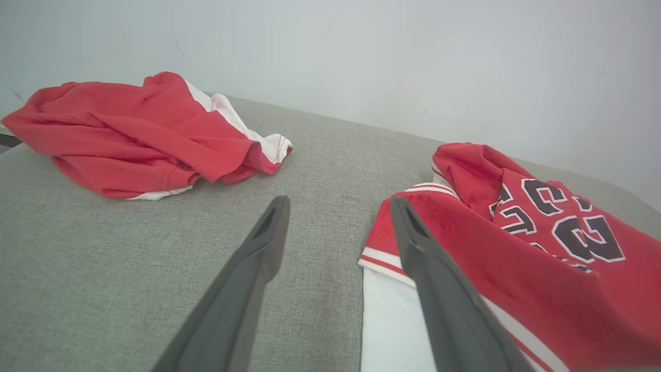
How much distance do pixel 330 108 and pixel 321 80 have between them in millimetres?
67

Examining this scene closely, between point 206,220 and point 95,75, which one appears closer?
point 206,220

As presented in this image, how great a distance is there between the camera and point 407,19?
1.659 feet

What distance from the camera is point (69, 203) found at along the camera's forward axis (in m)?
0.193

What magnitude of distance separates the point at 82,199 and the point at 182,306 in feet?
0.448

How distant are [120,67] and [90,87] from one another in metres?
0.405

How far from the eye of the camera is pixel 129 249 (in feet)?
0.571

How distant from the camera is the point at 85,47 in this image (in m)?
0.533

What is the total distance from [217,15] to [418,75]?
450mm

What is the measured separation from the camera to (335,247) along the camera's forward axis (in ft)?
0.674

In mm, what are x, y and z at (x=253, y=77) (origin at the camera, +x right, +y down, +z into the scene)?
(-179, -275, 573)

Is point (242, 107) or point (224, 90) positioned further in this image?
point (224, 90)

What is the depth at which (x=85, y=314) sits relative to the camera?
141 millimetres

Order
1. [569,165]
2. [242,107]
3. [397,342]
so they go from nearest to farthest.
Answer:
[397,342] < [242,107] < [569,165]

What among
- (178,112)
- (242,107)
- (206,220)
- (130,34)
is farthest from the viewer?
(130,34)

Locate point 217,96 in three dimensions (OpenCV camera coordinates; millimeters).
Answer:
(-139, -123, 304)

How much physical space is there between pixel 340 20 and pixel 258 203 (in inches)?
18.67

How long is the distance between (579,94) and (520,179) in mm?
590

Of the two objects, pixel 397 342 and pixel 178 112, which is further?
pixel 178 112

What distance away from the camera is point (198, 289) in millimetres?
164

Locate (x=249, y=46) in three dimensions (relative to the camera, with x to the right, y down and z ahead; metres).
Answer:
(-0.177, -0.327, 0.537)

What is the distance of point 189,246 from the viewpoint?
184 millimetres

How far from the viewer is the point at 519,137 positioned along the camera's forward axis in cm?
64.6
